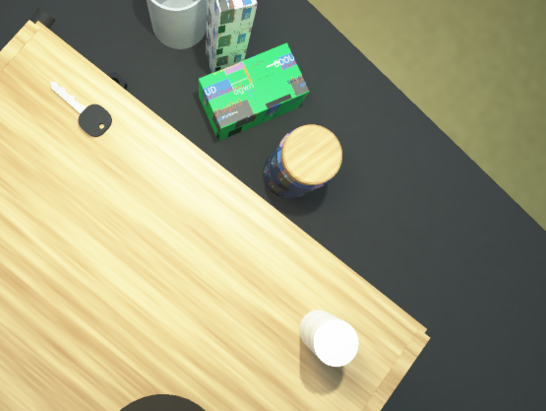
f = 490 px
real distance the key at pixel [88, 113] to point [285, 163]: 23 cm
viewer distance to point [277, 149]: 54 cm
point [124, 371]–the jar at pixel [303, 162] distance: 28 cm
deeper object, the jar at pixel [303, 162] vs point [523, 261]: Point [523, 261]
